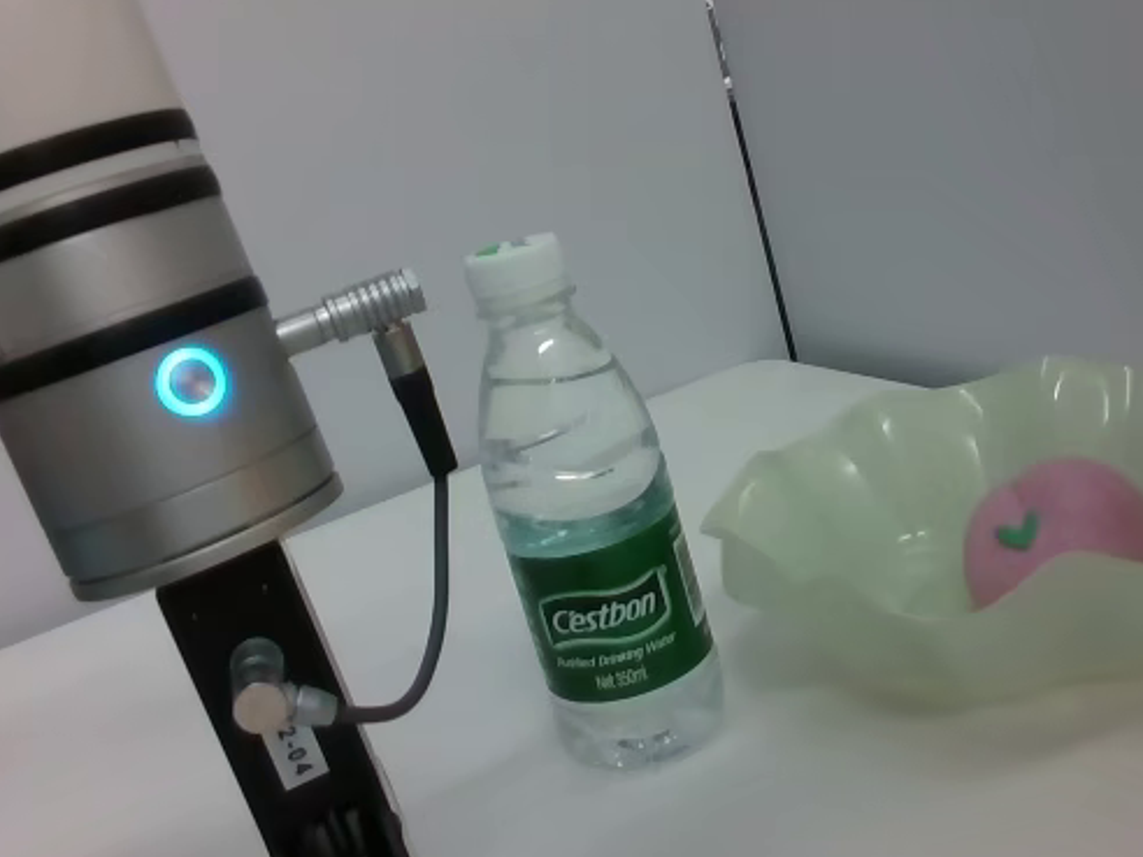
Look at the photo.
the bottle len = 178 millimeters.
